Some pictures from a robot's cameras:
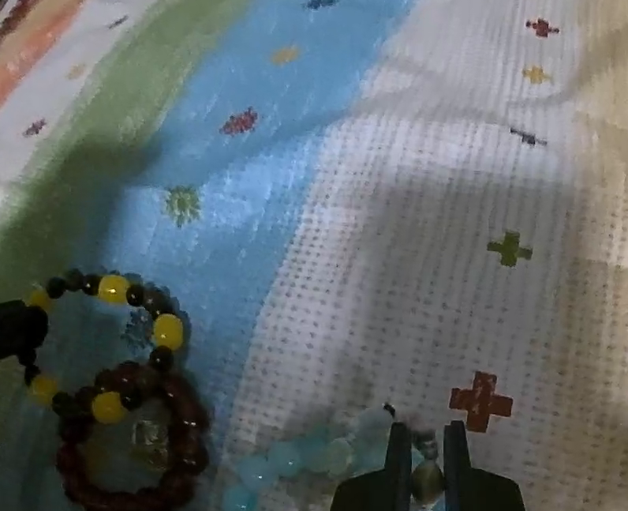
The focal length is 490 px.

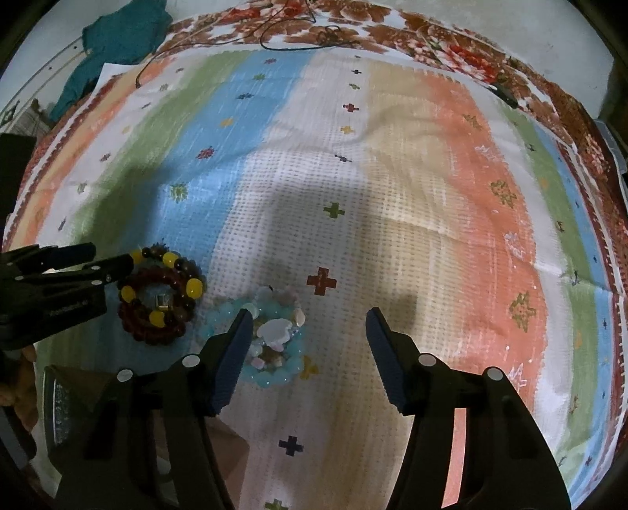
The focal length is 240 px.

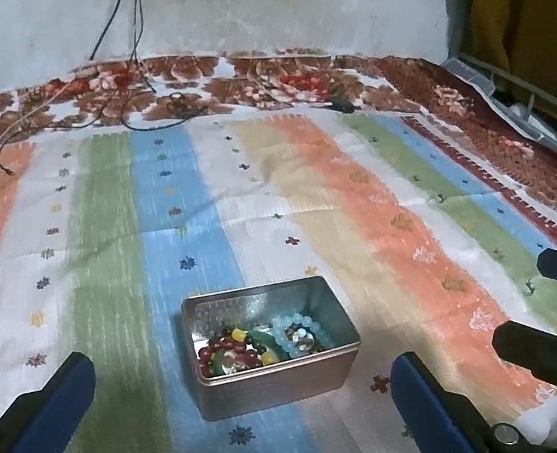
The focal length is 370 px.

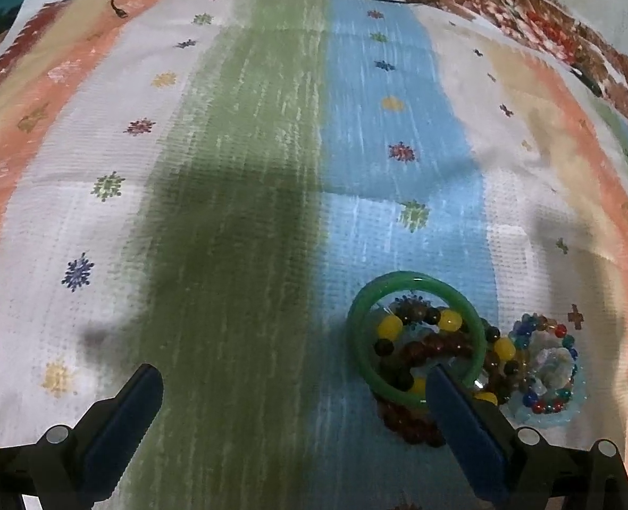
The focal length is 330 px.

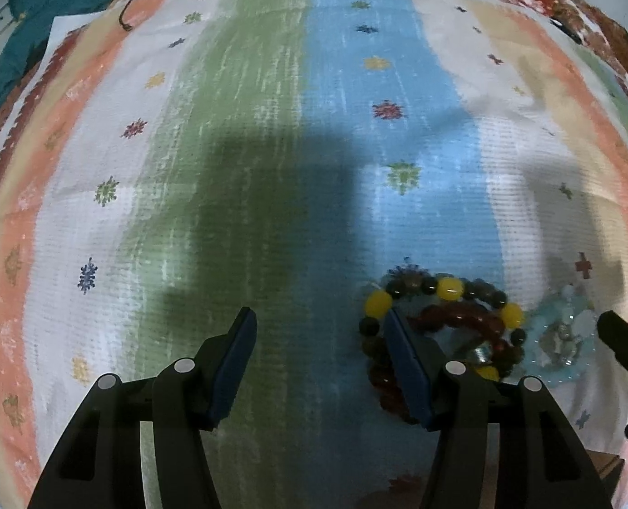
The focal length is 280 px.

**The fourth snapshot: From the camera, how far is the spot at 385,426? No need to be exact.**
14 centimetres

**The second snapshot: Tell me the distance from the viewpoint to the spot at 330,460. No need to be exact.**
12 centimetres

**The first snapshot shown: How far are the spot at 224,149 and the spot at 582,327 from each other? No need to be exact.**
18 centimetres

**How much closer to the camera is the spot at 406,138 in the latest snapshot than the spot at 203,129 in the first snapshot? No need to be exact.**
9 centimetres

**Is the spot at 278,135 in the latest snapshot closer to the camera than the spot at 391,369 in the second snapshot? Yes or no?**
no

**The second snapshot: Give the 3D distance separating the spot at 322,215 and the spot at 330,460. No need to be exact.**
18 centimetres

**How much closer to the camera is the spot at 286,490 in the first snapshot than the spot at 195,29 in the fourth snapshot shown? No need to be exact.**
12 centimetres

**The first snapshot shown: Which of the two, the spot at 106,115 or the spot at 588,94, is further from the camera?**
the spot at 106,115

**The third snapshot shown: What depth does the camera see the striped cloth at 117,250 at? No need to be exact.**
45 centimetres

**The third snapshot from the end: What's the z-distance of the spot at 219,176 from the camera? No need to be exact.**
62 centimetres

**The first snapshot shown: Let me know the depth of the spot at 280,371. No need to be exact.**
17 centimetres

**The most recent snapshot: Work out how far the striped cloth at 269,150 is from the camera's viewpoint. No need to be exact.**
16 centimetres

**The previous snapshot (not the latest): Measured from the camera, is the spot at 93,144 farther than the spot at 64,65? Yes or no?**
no

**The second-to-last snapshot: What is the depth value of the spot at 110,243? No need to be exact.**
16 centimetres

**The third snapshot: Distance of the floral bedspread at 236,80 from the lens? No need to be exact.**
99 centimetres

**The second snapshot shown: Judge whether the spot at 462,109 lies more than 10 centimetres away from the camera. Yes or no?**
yes

